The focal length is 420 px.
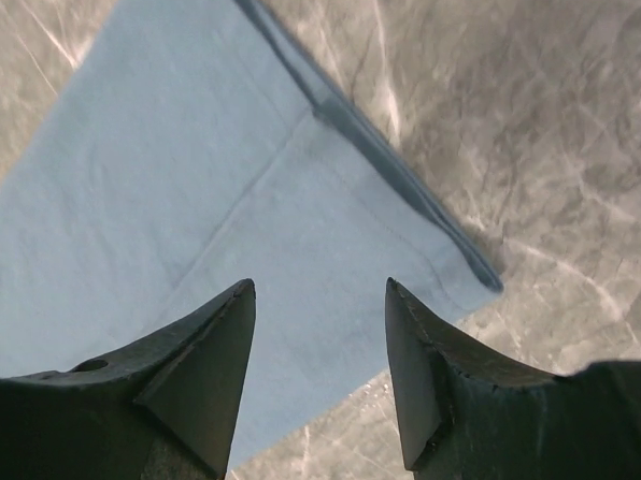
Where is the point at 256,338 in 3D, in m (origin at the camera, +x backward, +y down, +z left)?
(-0.264, 0.062, 0.040)

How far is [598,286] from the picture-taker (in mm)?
190

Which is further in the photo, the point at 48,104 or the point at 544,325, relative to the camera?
the point at 48,104

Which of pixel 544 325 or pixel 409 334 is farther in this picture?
pixel 544 325

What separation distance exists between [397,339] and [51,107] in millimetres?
253

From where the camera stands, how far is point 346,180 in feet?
0.689

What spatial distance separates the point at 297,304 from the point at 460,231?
10.1cm

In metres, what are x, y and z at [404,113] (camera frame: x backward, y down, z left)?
(-0.192, -0.058, -0.039)

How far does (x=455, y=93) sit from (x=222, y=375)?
0.149m

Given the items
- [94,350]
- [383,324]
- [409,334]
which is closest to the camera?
[409,334]

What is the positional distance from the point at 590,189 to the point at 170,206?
217mm

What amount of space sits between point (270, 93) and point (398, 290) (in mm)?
126

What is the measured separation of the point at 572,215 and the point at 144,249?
0.783 feet

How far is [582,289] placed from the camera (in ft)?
0.632

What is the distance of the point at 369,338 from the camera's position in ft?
0.778

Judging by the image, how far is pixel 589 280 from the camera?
0.190m

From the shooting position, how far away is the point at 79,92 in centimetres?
24.4

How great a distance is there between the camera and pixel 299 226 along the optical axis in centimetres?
22.7

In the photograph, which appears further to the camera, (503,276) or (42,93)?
(42,93)

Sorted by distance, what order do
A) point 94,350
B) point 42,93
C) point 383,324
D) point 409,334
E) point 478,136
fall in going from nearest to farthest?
1. point 409,334
2. point 478,136
3. point 383,324
4. point 42,93
5. point 94,350

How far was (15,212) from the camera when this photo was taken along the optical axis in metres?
0.295

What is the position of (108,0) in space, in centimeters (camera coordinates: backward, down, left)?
(-21.9, -12.4, 10.9)

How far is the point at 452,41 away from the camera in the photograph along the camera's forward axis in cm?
17.6
